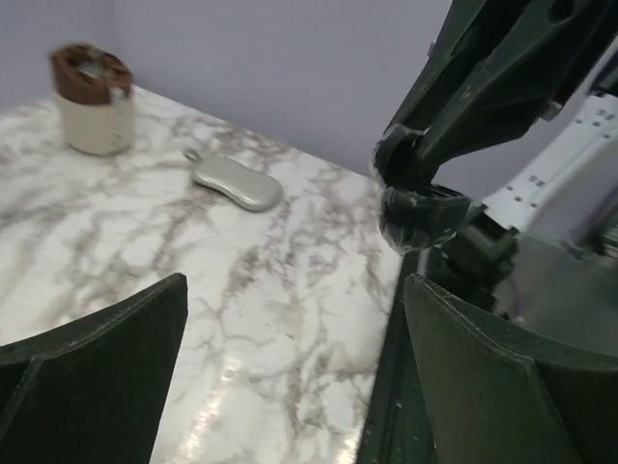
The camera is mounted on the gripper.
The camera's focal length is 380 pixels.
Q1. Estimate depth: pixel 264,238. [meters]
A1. 0.562 meters

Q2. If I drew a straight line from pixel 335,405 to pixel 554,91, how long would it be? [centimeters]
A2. 34.7 centimeters

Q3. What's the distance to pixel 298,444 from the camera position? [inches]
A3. 14.4 inches

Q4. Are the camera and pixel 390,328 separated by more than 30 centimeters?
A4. yep

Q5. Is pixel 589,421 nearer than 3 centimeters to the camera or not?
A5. nope

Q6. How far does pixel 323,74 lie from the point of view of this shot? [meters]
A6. 0.717 meters

